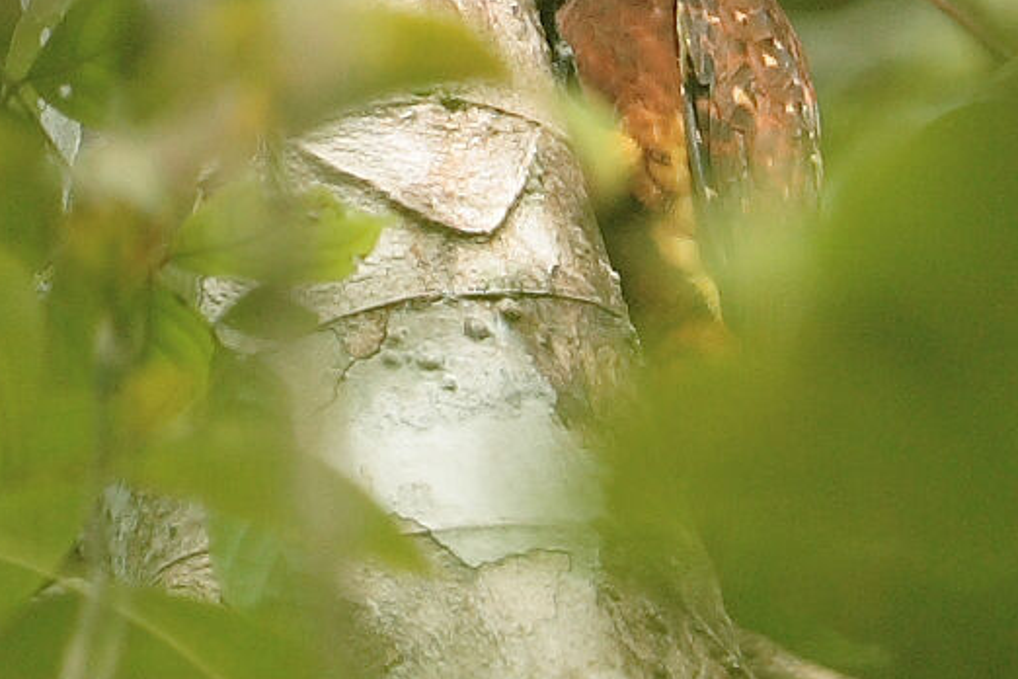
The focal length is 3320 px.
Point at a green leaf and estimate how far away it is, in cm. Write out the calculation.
Location: (311, 55)
Edge pixels: (158, 59), (498, 55)
Size in the image = √((498 - 158)² + (59 - 55)²) = 340 px
Physical size ≈ 6.3 cm
Distance from the camera = focal length × physical size / size in the image = 3320 × 6.3 / 340 = 61.5 cm
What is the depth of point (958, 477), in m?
0.572
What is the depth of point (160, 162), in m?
0.658
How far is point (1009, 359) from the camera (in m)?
0.567
